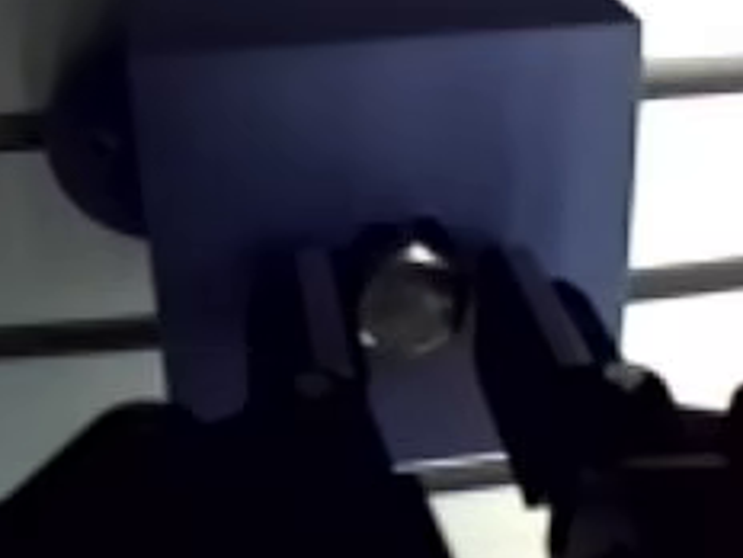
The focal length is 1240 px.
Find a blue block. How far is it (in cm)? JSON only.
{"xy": [382, 65], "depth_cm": 17.1}
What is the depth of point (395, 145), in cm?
17.5
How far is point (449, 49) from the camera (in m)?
0.171
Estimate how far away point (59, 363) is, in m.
0.274
